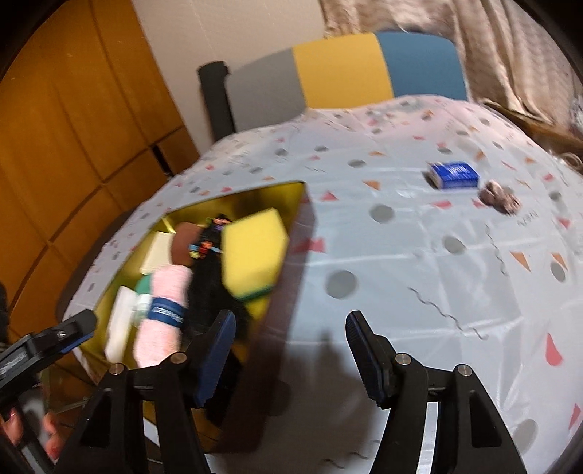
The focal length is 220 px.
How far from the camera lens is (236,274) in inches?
8.10

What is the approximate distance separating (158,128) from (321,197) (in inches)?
51.56

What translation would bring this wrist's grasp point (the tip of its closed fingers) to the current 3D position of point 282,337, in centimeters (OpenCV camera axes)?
(-0.7, 2.8, 3.8)

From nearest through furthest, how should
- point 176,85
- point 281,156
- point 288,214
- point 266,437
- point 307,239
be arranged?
point 266,437 < point 307,239 < point 288,214 < point 281,156 < point 176,85

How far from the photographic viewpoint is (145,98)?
888 millimetres

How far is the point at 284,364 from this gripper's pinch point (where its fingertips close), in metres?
0.065

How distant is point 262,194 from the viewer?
0.948ft

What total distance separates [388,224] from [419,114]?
1.749ft

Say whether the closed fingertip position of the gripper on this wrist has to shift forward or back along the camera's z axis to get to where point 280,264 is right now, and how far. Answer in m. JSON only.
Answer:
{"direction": "forward", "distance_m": 0.040}

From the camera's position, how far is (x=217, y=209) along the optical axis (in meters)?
0.330

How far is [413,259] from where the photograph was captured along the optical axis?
0.660 feet

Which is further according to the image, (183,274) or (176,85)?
(176,85)

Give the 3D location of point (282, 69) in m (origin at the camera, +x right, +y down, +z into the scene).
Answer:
(-0.030, -0.829, 0.750)

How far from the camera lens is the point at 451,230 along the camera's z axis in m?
0.210

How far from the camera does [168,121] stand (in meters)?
1.105

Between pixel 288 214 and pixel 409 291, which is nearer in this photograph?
pixel 409 291

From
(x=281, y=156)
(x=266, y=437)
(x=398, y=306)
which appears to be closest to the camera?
(x=266, y=437)

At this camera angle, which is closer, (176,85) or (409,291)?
(409,291)

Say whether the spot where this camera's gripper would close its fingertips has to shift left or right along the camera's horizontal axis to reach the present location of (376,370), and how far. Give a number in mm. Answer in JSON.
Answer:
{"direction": "right", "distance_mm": 31}

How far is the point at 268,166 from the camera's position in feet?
1.570

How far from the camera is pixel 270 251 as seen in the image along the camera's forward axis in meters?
0.216

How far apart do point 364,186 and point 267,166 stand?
25.5cm

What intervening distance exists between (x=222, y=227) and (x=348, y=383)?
221mm

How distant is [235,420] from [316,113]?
0.921 m

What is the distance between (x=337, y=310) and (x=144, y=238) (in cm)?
32.7

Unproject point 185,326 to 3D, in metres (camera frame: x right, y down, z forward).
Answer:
(-0.108, 0.075, 0.207)

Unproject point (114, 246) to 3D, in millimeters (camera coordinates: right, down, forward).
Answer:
(-515, -25, 512)
